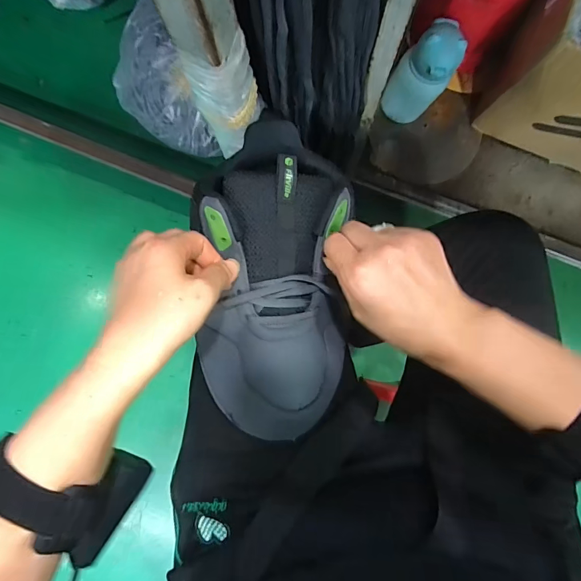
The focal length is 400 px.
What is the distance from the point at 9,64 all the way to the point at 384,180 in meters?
0.89

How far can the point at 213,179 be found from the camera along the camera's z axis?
1.121ft

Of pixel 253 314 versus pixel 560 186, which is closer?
pixel 253 314

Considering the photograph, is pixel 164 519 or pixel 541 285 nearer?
pixel 164 519

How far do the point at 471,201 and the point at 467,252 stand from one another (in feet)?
1.12

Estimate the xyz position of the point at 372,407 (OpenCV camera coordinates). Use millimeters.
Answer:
(84, 120, 409)

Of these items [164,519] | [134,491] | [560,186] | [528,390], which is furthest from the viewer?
[560,186]

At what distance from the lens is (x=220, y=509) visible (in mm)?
342

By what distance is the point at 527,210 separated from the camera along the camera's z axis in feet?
2.41

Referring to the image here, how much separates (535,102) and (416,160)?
202 mm

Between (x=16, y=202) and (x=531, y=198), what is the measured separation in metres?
1.04

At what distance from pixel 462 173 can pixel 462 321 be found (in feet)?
1.80

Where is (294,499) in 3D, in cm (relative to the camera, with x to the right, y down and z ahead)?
(0.4, 17.1, 32.7)

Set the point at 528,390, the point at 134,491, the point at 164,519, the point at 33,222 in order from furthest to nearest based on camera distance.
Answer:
the point at 33,222 > the point at 164,519 > the point at 134,491 > the point at 528,390

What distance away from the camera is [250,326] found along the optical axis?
32.7 cm

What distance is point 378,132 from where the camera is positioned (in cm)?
71.3

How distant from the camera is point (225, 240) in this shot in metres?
0.31

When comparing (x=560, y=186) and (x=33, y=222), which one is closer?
(x=560, y=186)

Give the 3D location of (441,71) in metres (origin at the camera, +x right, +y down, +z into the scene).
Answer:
(0.209, -0.303, 0.552)

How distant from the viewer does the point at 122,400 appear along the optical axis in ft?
0.76

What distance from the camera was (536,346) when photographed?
256 millimetres

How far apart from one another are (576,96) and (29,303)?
1.05 metres

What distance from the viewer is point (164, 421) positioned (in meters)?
0.41
